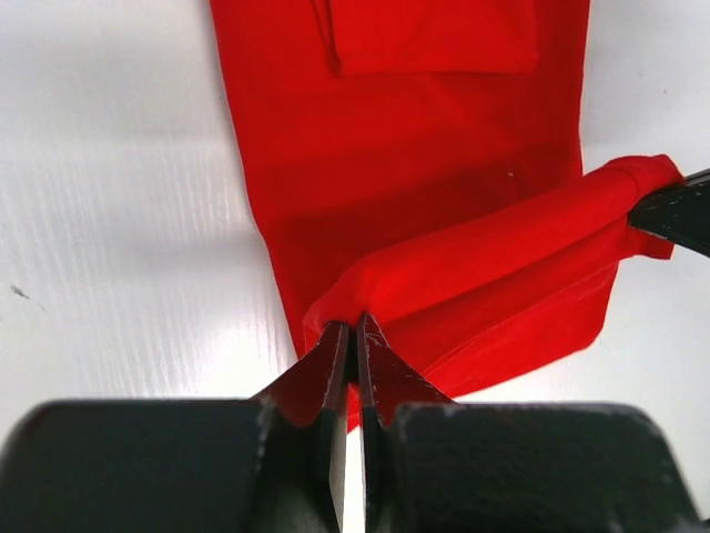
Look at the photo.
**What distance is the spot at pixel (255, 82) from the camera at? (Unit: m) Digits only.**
0.187

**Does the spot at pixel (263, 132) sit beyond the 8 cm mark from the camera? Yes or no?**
Yes

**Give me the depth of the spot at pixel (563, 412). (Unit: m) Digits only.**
0.032

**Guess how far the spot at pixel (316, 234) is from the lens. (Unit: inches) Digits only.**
8.2

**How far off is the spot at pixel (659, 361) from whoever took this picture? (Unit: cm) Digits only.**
32.2

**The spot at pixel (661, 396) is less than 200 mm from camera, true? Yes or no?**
No

